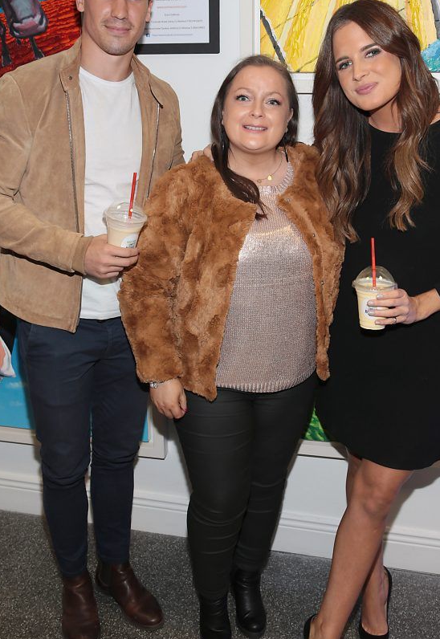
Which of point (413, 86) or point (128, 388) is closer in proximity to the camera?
point (413, 86)

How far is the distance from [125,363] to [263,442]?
19.2 inches

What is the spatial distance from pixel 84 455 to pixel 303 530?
1028mm

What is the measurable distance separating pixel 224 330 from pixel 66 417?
1.88 feet

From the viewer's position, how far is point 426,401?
178cm

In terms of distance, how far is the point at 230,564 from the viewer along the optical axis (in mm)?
2113

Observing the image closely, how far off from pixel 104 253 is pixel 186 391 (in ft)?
1.50

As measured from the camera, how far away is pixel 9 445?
2.93 m

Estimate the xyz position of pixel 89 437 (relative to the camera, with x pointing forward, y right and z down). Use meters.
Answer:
(2.19, -0.42, 0.38)

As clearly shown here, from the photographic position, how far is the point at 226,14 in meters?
2.25

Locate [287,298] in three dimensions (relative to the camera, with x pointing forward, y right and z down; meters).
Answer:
(1.81, 0.18, -0.06)

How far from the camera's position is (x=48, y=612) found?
7.70 ft

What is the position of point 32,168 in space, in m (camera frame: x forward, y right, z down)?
(1.89, -0.52, -0.42)

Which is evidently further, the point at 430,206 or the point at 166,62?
the point at 166,62

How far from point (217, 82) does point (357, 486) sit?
141cm

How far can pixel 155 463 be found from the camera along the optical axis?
2767 mm

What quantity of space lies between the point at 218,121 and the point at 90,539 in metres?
1.78

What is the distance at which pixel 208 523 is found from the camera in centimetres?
200

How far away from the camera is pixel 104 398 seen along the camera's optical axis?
7.14 ft

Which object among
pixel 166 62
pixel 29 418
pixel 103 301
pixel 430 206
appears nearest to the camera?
pixel 430 206

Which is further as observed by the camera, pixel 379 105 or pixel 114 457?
pixel 114 457

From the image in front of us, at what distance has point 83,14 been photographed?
193 centimetres

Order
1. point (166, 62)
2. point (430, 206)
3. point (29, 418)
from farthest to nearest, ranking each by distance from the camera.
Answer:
point (29, 418) → point (166, 62) → point (430, 206)
